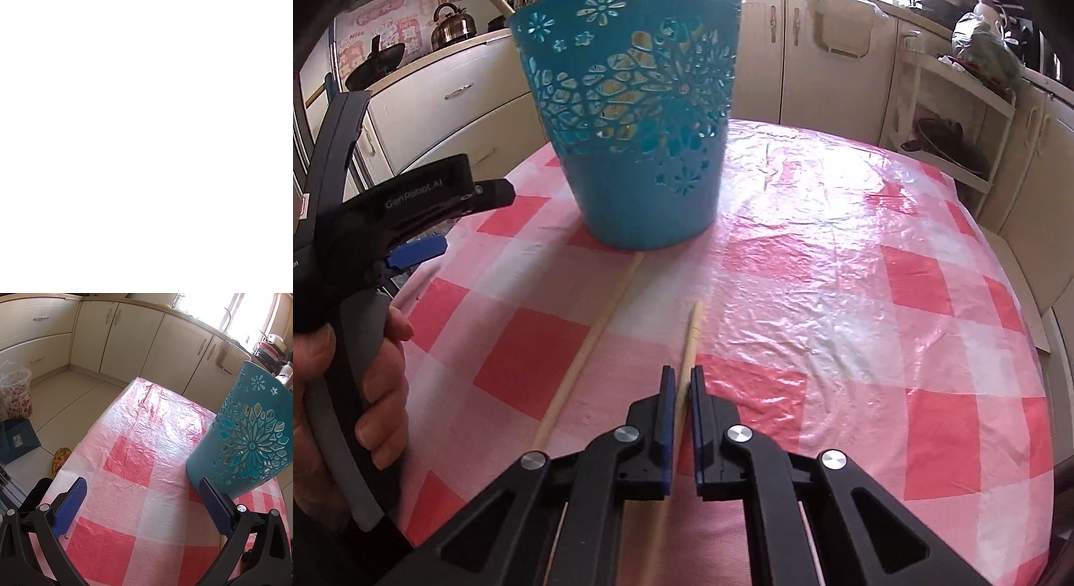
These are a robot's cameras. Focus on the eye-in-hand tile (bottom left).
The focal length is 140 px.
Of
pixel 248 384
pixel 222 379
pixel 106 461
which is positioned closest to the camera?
pixel 248 384

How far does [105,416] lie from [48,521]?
0.522 feet

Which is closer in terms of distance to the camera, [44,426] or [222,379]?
[44,426]

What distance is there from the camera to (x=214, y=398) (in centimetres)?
99.6

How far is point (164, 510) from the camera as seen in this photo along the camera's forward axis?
136 millimetres

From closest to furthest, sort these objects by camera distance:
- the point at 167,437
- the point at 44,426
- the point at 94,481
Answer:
the point at 94,481, the point at 167,437, the point at 44,426

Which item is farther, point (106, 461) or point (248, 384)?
point (106, 461)

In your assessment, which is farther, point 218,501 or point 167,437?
point 167,437

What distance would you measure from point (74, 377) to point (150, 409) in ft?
3.752

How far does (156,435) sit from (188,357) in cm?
92.0

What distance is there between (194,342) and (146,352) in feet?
1.238

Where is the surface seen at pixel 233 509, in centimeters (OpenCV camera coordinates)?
(5.5, 4.4, 6.7)

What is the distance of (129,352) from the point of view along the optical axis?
932 mm

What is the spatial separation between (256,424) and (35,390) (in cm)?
124.1

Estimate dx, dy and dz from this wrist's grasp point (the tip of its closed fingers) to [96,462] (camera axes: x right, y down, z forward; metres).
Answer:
(-0.050, -0.010, 0.013)

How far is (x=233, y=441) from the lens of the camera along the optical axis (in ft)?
0.378

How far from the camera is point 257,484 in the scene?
0.365 feet

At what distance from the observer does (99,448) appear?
0.156 metres

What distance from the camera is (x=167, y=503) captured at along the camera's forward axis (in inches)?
5.65

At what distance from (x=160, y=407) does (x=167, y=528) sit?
0.215m

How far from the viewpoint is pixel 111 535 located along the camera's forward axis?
0.327ft

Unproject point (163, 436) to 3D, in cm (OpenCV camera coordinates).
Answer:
(2.7, -0.6, 21.9)

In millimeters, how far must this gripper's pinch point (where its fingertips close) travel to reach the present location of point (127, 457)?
42

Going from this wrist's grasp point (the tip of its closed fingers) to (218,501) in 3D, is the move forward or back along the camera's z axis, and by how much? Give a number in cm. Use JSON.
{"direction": "back", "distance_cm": 5.2}

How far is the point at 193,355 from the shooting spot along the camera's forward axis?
0.829 m

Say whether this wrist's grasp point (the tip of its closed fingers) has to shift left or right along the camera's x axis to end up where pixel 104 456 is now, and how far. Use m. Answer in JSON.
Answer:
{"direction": "left", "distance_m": 0.043}

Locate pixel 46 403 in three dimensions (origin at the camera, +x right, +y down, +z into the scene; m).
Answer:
(-0.683, -0.250, 0.743)
